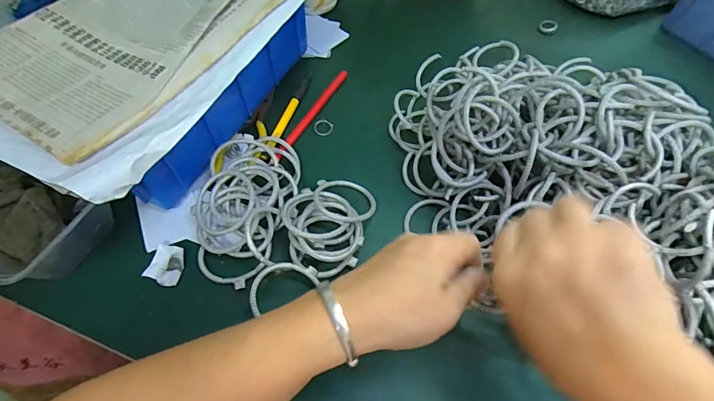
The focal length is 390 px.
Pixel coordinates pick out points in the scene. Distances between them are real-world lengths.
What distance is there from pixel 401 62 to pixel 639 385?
0.42m

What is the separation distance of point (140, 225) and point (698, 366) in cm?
40.6

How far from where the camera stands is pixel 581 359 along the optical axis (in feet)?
0.60

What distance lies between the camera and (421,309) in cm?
22.2

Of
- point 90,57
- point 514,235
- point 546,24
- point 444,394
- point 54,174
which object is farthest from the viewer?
point 546,24

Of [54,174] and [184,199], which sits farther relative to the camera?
[184,199]

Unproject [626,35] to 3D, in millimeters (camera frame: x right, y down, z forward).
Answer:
(374, -229, 542)

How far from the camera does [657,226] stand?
0.29 meters

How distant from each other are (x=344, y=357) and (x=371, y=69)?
0.36 m

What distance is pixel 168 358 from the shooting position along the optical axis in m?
0.22

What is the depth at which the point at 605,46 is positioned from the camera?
20.98 inches

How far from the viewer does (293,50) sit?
45.4 centimetres

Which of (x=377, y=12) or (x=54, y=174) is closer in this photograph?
(x=54, y=174)

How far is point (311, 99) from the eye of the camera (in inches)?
17.81

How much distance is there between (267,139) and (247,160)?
34 mm

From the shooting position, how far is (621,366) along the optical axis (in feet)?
0.57

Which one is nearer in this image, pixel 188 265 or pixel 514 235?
pixel 514 235

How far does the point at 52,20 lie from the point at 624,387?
0.51 m

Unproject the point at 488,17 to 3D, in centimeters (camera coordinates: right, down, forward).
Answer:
(18.5, -25.8, 54.7)

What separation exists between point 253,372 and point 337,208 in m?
0.18

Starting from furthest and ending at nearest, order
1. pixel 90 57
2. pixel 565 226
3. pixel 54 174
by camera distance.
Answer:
pixel 90 57
pixel 54 174
pixel 565 226

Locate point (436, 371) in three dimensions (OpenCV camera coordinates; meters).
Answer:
(0.064, 0.137, 0.309)

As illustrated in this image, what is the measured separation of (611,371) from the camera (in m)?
0.18
